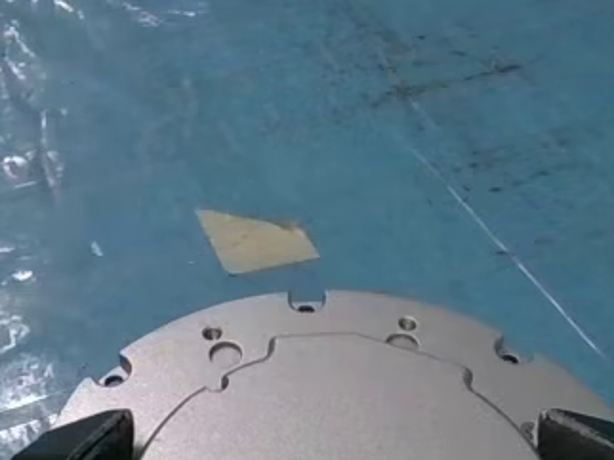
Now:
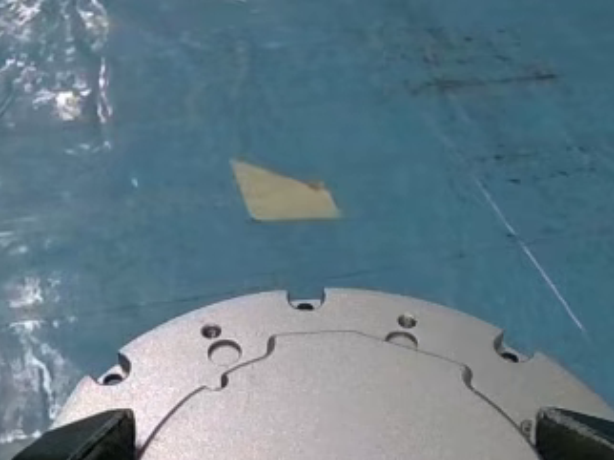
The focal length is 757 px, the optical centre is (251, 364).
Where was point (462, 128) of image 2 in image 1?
[431, 138]
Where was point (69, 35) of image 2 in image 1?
[4, 91]
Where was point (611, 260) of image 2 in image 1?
[610, 265]
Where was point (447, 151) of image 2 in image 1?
[420, 166]
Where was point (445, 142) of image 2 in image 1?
[416, 156]
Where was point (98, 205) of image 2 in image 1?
[61, 281]
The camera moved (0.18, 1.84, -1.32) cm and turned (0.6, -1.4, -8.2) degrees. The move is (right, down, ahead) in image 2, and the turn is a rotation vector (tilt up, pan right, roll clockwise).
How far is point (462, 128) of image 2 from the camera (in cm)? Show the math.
In image 1: (431, 138)
Lens distortion: small
Without the rotation = (431, 138) rotated by (-0.6, 1.4, 8.2) degrees = (480, 174)
Parallax in y = 174 − 128 = 46 px
Pixels from centre = 174 − 364 = -190 px
Depth = (focal length × move down − pixels from centre × move ahead) ÷ parallax = (757 × 1.84 − (-190) × (-1.32)) ÷ 46 = (1392.88 − 250.8) ÷ 46 = 1142.08 ÷ 46 = 24.8 cm
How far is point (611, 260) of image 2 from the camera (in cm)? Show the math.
In image 1: (610, 265)
Lens distortion: small
Without the rotation = (610, 265) rotated by (-0.6, 1.4, 8.2) degrees = (643, 326)
Parallax in y = 326 − 260 = 66 px
Pixels from centre = 326 − 364 = -38 px
Depth = (focal length × move down − pixels from centre × move ahead) ÷ parallax = (757 × 1.84 − (-38) × (-1.32)) ÷ 66 = (1392.88 − 50.16) ÷ 66 = 1342.72 ÷ 66 = 20.3 cm
